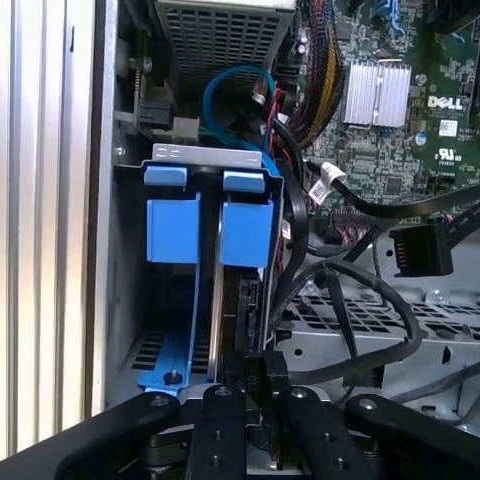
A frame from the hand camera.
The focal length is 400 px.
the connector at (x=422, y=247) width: 0.6 inches
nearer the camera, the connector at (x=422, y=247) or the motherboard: the connector
